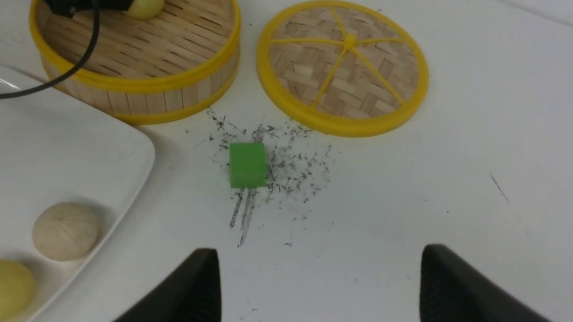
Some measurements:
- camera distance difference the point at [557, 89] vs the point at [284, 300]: 20.5 cm
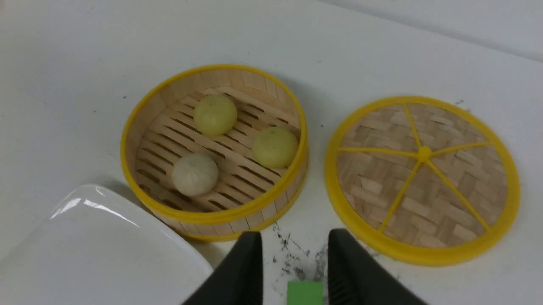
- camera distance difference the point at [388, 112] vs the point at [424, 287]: 9.8 cm
